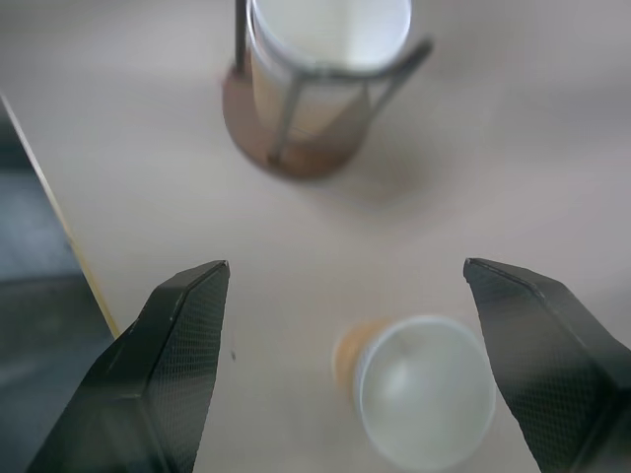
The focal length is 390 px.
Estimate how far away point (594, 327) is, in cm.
6.6
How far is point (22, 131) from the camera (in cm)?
24.7
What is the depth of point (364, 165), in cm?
28.9
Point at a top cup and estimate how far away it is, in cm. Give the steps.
Location: (349, 34)
Opposite edges: (263, 35), (406, 35)
Apparent size = 406 - 263 = 143 px
True size ~ 6.1 cm
Depth = focal length * true size / apparent size = 390 * 6.1 / 143 = 16.6 cm
